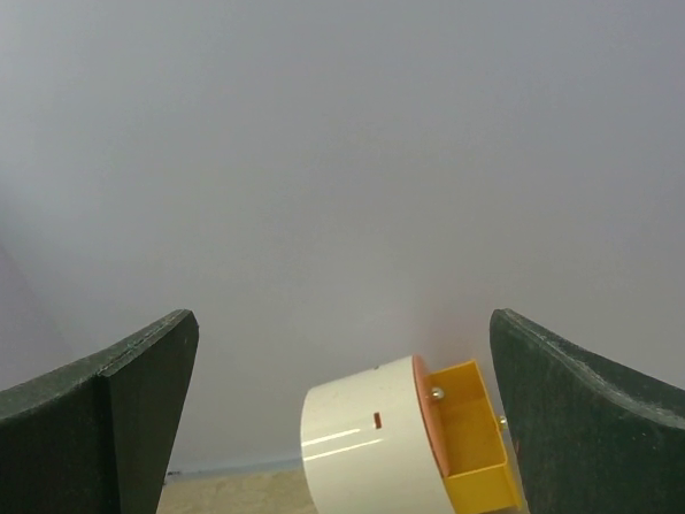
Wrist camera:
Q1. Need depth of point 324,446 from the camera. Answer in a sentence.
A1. Measured from the camera, point 324,446 is 62.7 centimeters away.

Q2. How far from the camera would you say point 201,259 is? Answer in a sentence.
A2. Looking through the camera, point 201,259 is about 83.0 centimeters away.

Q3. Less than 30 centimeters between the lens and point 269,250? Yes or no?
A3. No

